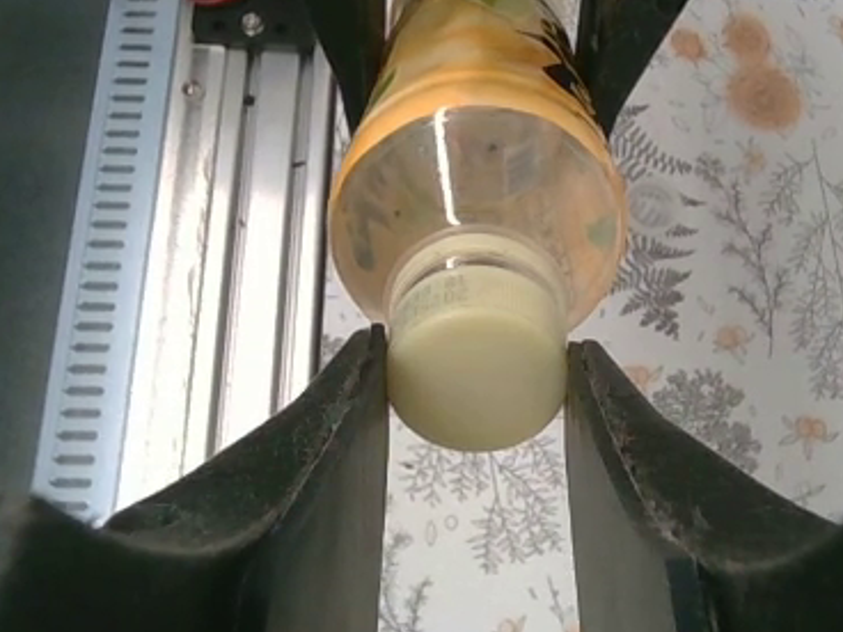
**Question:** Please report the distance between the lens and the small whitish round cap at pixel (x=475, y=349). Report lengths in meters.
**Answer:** approx. 0.139 meters

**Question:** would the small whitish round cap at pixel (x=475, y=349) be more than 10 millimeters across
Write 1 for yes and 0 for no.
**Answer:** 1

